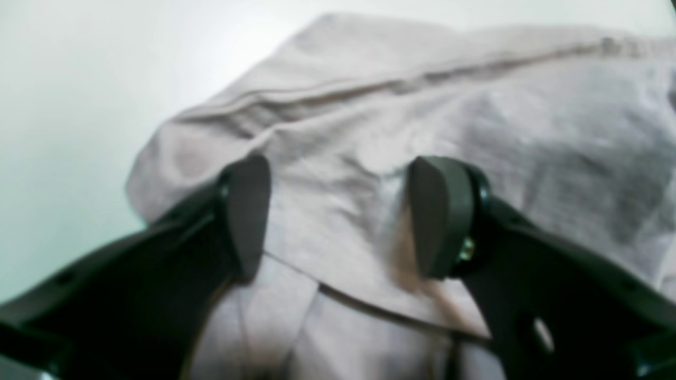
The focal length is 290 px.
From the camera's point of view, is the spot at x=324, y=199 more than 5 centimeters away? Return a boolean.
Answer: True
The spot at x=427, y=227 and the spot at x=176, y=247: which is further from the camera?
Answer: The spot at x=427, y=227.
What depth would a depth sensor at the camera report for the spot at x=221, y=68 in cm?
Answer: 11.5 centimeters.
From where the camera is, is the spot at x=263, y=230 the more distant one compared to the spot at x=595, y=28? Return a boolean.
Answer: False
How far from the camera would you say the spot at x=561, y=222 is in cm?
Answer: 12.1 centimeters.
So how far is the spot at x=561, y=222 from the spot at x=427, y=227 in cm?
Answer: 7.2 centimeters.
